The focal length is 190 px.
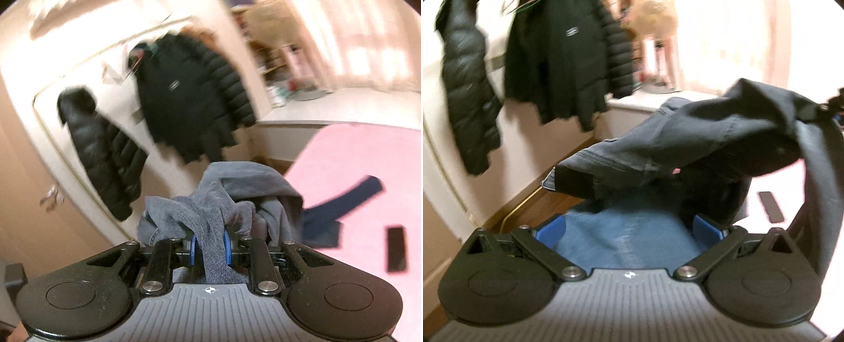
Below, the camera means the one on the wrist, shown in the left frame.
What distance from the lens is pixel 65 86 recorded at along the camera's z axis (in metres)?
0.847

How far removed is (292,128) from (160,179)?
991mm

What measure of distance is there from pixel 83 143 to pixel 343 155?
104.1cm

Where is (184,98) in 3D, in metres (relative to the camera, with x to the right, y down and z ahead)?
(-0.094, -0.363, 0.784)

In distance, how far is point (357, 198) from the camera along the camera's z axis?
0.490 metres

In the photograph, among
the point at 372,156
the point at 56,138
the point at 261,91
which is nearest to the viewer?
the point at 372,156

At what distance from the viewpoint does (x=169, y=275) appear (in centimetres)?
6.3

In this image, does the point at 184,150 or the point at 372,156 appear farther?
the point at 184,150

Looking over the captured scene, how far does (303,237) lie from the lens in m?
0.487

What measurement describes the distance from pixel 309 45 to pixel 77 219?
6.976 ft

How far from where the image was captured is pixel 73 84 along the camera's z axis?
0.871 meters

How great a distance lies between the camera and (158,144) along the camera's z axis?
126.5 cm

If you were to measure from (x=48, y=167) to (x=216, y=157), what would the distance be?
99.1cm

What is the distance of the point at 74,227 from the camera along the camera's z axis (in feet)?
2.859

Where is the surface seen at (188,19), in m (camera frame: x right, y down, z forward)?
(-0.130, -1.202, 1.063)

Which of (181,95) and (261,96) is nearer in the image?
(181,95)

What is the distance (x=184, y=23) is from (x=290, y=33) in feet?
2.760

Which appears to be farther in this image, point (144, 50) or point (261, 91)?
point (261, 91)

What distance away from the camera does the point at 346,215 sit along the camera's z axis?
485 millimetres

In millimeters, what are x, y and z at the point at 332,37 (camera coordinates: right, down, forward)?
(1060, -1206, 1014)

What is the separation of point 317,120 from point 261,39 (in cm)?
81.0

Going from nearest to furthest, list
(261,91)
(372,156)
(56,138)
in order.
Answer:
(372,156), (56,138), (261,91)

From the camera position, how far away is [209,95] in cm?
80.9
